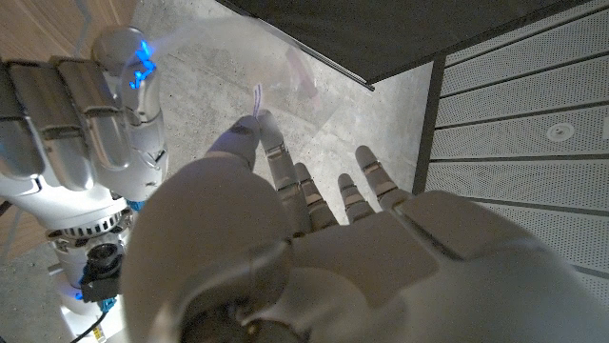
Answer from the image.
**Question:** Which object has the greater depth, point (174,139) or point (529,46)?
**Answer:** Point (529,46)

**Question:** For this image, is the camera closer to point (55,161) or not, when compared with point (329,159)? Answer yes or no.
**Answer:** Yes

**Question:** Which is closer to where the photo was taken from, point (506,123) or point (107,134)?
**Answer:** Point (107,134)

**Question:** I need the actual distance from point (506,123) to point (174,139), not the on-screen one.
**Answer:** 149.2 cm

**Question:** What's the z-distance of point (468,126) from the camera?
**Answer:** 117.7 cm

**Question:** Distance from point (529,46) to point (329,159)?
**Answer:** 109.9 cm

